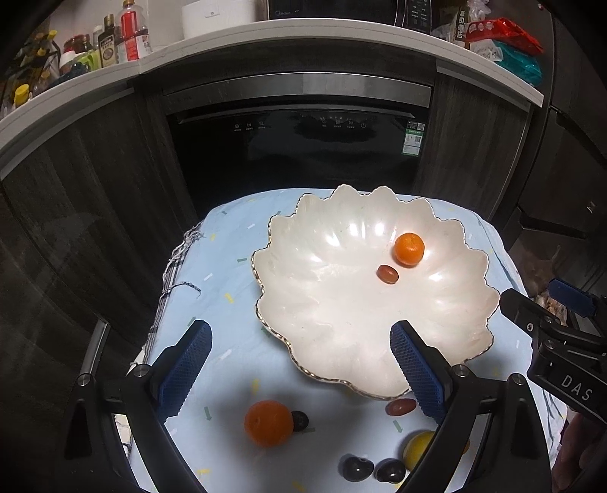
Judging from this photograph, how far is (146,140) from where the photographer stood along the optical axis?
0.397 meters

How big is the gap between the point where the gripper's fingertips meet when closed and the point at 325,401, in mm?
130

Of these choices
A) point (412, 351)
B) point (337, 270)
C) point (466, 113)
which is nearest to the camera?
point (412, 351)

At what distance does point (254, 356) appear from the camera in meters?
0.232

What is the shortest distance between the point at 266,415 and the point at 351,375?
0.275 ft

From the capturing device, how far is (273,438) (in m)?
0.153

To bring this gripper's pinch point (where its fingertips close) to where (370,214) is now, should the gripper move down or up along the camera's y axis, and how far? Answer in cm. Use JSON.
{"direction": "up", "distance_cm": 10.1}

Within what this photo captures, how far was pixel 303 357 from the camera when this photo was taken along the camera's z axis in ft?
0.602

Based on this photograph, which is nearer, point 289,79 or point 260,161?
point 289,79

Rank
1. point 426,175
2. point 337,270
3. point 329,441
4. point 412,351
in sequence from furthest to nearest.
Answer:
point 426,175 → point 337,270 → point 329,441 → point 412,351

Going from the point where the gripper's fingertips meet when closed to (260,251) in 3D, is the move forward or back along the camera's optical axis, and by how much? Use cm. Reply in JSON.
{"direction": "forward", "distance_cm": 11.3}

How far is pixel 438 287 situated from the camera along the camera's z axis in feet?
0.883

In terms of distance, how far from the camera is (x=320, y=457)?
0.521 feet

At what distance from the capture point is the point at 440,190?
51.9cm

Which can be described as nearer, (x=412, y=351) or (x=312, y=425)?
(x=412, y=351)

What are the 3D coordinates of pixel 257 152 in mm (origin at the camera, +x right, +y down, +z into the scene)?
(-97, -243, 486)

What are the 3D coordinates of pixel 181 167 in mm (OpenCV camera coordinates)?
(-303, -234, 507)

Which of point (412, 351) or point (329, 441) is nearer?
point (412, 351)

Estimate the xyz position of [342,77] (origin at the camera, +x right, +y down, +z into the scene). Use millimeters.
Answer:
(81, -350, 340)

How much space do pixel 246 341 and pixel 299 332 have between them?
0.211ft

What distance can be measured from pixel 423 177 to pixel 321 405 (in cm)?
54.6

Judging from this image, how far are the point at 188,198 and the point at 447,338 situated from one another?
0.653 metres

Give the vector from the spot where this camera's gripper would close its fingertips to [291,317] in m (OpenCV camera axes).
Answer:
(-0.009, 0.026, 0.107)

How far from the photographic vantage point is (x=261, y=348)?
0.239 metres

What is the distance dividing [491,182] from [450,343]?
55.6 centimetres

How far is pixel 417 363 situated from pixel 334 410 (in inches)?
6.34

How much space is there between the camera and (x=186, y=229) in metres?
0.633
